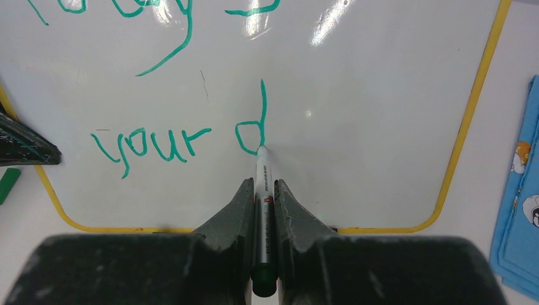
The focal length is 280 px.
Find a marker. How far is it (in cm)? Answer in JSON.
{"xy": [264, 274], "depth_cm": 8.8}
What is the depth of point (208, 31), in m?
0.181
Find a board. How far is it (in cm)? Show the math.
Location: (156, 84)
Edges: (18, 116), (471, 116)
Apparent span = 471 − 18 = 453 px
Real span ≈ 35.2 cm
Depth = focal length × real span / apparent span = 280 × 35.2 / 453 = 21.8 cm
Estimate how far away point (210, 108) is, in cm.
20.7
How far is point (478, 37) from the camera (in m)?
0.179
